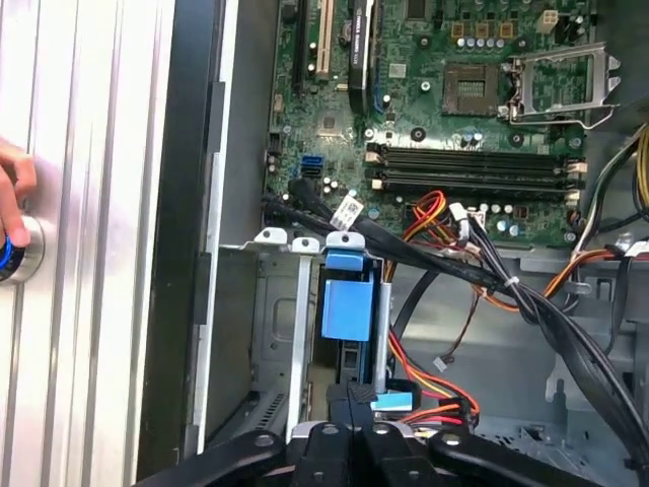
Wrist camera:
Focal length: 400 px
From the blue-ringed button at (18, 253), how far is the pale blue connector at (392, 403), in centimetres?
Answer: Approximately 35.1 cm.
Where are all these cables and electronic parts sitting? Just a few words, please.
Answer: Inside an open computer case
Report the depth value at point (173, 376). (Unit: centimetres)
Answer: Approximately 17.2 cm.
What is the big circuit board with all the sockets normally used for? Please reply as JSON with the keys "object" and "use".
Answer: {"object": "motherboard", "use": "connecting a computer's parts so they can work together"}
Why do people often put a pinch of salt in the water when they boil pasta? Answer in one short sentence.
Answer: Salt seasons the pasta as it cooks.
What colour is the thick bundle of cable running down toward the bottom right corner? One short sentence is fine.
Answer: The thick bundle of cable is black.
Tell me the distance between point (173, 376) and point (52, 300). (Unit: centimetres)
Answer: Approximately 27.4 cm.
